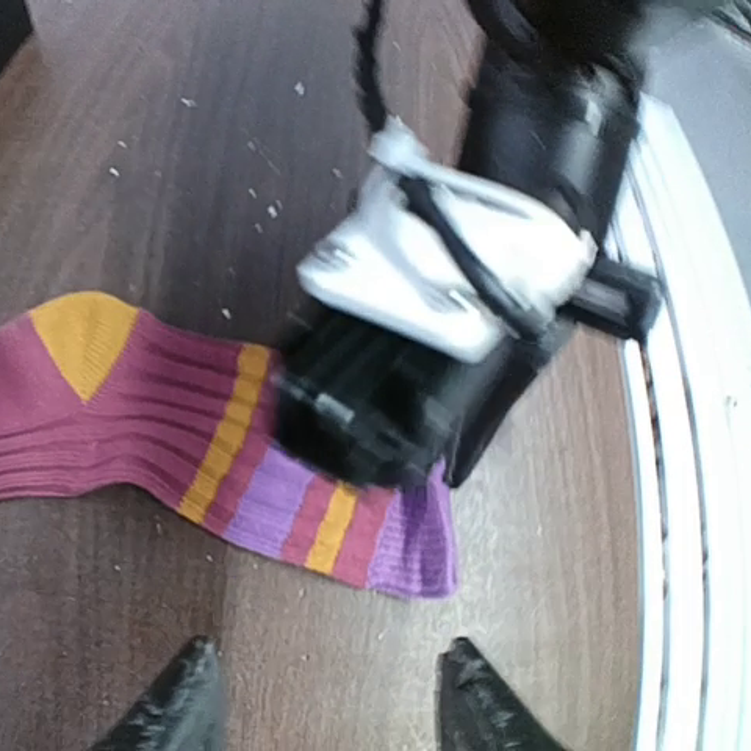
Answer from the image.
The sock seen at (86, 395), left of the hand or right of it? left
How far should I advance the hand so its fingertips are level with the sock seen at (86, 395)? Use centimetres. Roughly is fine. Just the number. 12
